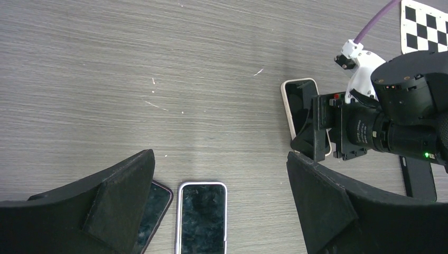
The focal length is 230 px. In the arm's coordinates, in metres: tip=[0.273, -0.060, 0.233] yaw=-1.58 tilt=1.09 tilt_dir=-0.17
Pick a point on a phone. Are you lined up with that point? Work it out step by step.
Phone: pixel (201, 228)
Spot straight below the gripper: (179, 164)
Offset right in the image ≈ 0.036 m
Offset up in the image ≈ -0.095 m
Image right, in the arm's axes = (cos(yaw), sin(yaw)) = (cos(-1.58), sin(-1.58)) = (-0.009, -1.000)
Image up, in the arm's axes = (-sin(yaw), cos(yaw)) = (1.000, -0.009)
Move = offset right × image right + offset up × image up = 0.036 × (-0.009, -1.000) + (-0.095) × (1.000, -0.009) = (-0.095, -0.035) m
Goal = tip + move = (0.273, -0.060) + (-0.095, -0.035) = (0.178, -0.095) m
Distance to move = √((-0.095)² + (-0.035)²) = 0.101 m
Lined up (within 0.02 m)? 0.101 ≥ 0.02, so no
